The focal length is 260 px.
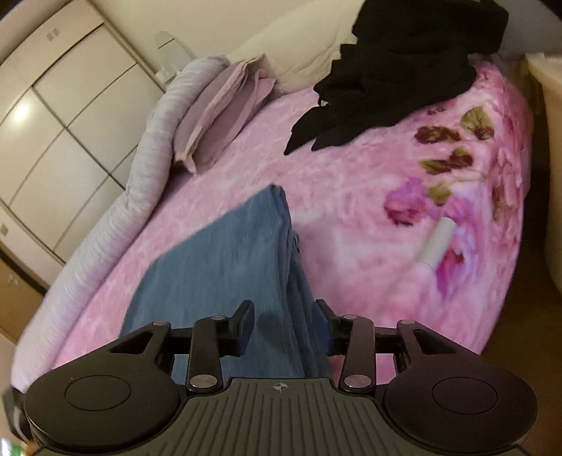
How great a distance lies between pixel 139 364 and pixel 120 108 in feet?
7.464

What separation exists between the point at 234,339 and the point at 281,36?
0.864 metres

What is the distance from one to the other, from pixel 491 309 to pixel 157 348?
0.396 metres

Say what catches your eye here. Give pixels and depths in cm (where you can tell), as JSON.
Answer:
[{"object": "blue garment", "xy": [225, 267]}, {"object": "pink floral blanket", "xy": [351, 218], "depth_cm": 26.1}, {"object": "white cylinder", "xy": [436, 242], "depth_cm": 19.1}, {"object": "rolled grey quilt", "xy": [141, 158], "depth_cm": 74.8}]

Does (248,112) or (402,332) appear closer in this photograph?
(402,332)

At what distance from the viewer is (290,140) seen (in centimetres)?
46.7

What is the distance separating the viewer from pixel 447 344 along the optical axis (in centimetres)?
7.0

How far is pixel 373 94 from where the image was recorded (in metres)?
0.298

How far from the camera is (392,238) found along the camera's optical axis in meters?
0.217

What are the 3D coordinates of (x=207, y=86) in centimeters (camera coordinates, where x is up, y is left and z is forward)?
(54.6, 24.2, 75.5)

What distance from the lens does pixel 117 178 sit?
5.783 feet

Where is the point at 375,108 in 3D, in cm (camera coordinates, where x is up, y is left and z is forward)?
(19.3, -13.4, 31.7)

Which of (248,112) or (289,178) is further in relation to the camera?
(248,112)

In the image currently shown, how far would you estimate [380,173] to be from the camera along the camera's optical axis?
10.78 inches

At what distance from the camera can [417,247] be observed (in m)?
0.198

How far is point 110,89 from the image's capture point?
1514 mm

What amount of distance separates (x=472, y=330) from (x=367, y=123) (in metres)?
0.319

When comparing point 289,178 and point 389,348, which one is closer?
point 389,348
